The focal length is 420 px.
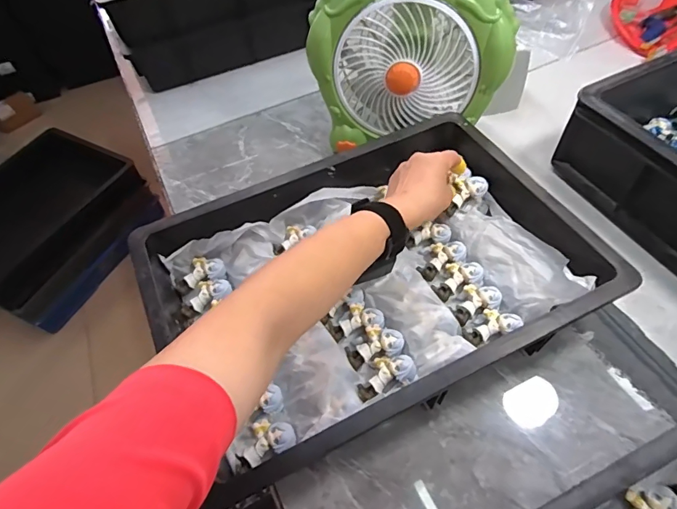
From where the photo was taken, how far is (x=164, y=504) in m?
0.22

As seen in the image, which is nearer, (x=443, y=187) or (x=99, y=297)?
(x=443, y=187)

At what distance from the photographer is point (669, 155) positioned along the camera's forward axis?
0.47 m

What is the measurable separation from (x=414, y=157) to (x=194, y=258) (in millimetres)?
297

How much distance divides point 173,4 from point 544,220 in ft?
2.25

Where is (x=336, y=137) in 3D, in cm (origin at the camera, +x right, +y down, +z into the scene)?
(-0.4, -17.8, 64.5)

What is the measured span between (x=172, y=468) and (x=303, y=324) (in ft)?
0.49

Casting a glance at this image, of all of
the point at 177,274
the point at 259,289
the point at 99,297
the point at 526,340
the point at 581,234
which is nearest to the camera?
the point at 259,289

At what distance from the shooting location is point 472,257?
0.51m

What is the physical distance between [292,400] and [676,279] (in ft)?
1.54

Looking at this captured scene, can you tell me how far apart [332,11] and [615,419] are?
550mm

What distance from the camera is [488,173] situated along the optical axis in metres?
0.53

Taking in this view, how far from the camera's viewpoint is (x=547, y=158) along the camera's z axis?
0.64 meters

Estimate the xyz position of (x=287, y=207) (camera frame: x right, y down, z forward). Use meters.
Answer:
(-0.064, -0.058, 0.530)

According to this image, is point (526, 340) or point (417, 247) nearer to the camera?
point (526, 340)

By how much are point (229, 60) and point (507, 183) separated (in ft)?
1.97

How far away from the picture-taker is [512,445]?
0.41 metres

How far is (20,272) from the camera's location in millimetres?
1635

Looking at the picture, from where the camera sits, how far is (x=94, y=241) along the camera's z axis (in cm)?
173.7

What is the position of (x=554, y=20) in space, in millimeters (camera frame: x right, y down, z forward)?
(409, -442, 815)

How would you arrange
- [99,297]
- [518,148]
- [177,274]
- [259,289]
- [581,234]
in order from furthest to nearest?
[99,297], [518,148], [177,274], [581,234], [259,289]

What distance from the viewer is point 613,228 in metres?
0.57
